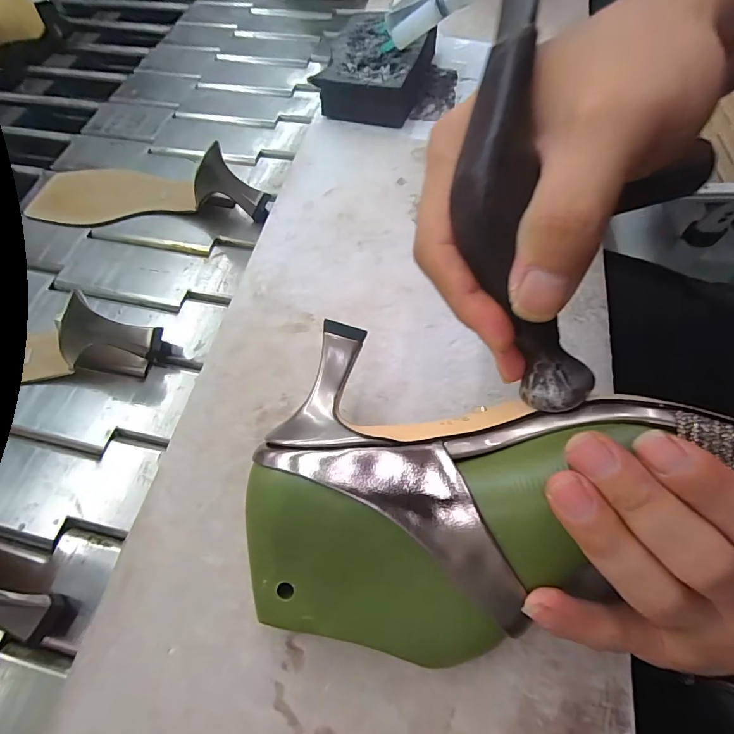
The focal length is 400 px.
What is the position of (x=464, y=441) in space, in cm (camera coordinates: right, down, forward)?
(4.4, 3.3, 18.0)

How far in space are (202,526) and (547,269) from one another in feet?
0.672

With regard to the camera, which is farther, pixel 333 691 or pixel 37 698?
pixel 37 698

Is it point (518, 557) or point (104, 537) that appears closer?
point (518, 557)

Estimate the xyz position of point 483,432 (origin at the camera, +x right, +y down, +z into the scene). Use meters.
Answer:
(0.052, 0.029, 0.179)

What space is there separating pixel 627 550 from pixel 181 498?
0.684 ft

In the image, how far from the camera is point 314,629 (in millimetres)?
168

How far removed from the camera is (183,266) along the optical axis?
1.198 feet

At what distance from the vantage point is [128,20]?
1.992 ft

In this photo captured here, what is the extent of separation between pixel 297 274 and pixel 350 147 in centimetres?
14.4

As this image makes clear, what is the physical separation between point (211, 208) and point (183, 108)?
0.607 feet

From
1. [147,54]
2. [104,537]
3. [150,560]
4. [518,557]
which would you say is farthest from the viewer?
[147,54]

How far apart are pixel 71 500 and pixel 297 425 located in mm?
203

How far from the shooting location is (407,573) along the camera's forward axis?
0.159 metres

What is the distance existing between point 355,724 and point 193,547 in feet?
0.365

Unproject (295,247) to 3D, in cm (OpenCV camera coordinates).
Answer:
(-5.3, -8.8, 29.8)

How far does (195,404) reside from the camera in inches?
9.63

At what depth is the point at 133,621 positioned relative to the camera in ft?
0.651

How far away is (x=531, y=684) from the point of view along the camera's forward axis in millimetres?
180

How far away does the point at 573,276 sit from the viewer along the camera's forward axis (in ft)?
0.424

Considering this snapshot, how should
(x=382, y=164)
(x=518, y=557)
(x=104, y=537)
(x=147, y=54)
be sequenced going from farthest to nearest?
(x=147, y=54), (x=382, y=164), (x=104, y=537), (x=518, y=557)

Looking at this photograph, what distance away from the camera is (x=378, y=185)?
1.075 feet

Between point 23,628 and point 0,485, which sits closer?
point 23,628
